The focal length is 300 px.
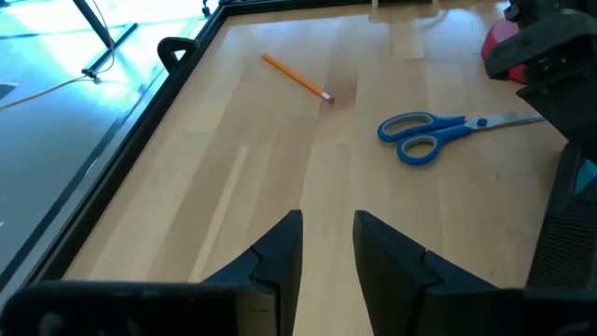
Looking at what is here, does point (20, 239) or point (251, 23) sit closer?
point (251, 23)

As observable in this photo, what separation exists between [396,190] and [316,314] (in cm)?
14.6

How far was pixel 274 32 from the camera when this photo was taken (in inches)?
22.14

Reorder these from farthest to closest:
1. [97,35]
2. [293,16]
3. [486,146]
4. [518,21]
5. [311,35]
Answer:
[97,35]
[293,16]
[311,35]
[486,146]
[518,21]

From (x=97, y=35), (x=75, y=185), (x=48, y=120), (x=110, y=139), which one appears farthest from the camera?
(x=97, y=35)

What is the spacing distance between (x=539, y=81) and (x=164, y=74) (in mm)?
538

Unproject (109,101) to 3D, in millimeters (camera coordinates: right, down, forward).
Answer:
(-1306, -476, 2041)

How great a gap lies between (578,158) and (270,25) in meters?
0.52

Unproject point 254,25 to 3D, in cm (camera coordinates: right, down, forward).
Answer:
(-9.3, -28.6, 59.2)

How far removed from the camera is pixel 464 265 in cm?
26.0

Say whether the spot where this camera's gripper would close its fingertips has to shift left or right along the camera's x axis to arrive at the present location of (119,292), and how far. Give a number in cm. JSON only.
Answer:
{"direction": "left", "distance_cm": 3.1}

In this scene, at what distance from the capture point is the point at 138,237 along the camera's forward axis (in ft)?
1.10

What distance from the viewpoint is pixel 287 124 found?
1.329 feet

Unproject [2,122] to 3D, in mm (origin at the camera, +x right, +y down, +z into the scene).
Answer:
(-2080, -337, 2085)

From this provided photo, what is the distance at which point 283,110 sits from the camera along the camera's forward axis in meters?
0.42

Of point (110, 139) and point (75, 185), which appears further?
point (110, 139)

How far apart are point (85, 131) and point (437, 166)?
2175mm

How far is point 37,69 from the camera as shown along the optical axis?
2.49 meters

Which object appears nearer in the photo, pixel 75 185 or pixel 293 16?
pixel 293 16

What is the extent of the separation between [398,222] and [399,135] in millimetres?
106

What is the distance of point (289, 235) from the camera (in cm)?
8.1

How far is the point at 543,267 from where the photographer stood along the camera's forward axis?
0.24 metres

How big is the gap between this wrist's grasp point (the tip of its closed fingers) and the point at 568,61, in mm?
218

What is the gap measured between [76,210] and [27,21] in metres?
4.15

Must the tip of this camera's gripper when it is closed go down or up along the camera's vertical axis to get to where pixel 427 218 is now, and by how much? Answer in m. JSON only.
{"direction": "down", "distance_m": 0.027}

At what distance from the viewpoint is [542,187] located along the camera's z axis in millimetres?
291

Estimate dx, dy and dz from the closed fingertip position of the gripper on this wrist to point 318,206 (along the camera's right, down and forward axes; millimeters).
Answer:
(8, 19, 213)
